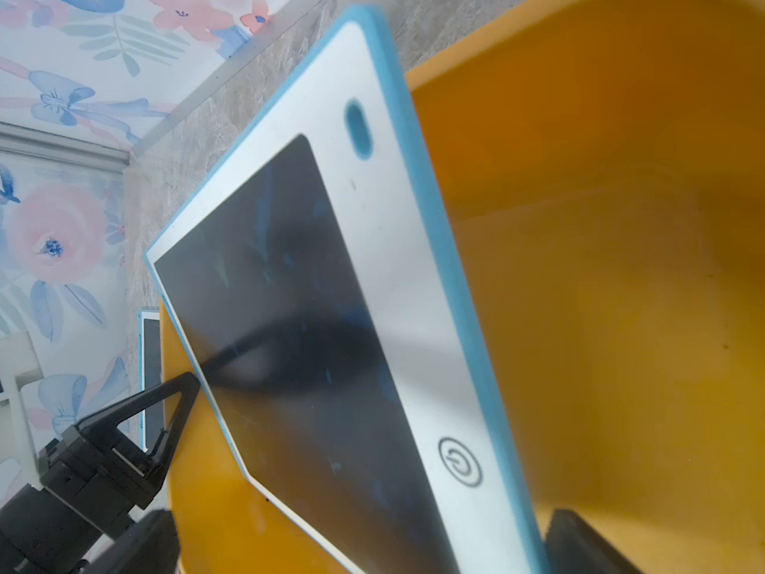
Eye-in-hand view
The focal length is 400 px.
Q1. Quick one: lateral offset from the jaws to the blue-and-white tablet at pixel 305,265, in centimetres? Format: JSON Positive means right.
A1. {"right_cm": -1.9}

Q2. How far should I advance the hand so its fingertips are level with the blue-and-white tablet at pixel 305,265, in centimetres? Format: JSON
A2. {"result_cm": 4.6}

